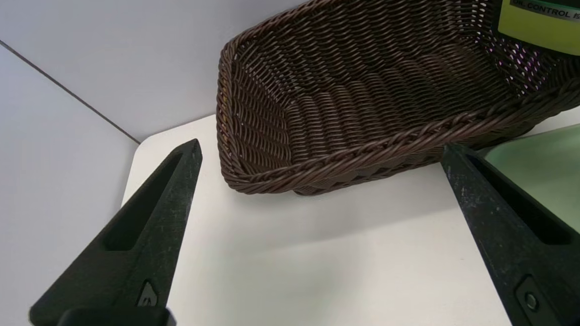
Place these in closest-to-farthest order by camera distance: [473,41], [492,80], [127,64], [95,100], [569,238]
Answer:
[569,238] → [492,80] → [473,41] → [127,64] → [95,100]

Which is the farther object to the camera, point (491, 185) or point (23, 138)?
point (23, 138)

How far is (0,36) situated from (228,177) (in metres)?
0.316

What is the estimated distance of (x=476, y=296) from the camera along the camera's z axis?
24.0 cm

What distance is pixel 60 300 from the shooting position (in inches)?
2.50

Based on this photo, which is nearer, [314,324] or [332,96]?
[314,324]

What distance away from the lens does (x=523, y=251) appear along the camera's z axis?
7.6cm

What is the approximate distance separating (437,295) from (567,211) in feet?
0.391

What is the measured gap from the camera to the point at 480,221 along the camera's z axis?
3.81 inches

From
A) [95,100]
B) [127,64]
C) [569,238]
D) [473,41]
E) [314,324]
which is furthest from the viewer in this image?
[95,100]

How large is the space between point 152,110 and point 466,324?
44.3 cm

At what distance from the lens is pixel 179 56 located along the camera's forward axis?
38.9 cm

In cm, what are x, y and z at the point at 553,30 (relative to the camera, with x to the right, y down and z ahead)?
(15.1, -7.6, 17.9)

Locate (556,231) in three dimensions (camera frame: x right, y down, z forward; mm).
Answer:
(66, 17, 78)

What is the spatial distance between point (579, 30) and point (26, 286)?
1.607 ft

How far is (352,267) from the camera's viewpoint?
287mm

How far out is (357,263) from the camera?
28.7 centimetres

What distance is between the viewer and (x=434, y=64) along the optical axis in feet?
1.149

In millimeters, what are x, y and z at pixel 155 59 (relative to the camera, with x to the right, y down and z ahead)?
(-163, -125, 392)

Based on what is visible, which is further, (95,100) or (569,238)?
(95,100)

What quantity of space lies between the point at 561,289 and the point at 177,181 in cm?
9.8

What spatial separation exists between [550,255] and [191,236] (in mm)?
356

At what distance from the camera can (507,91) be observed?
11.98 inches
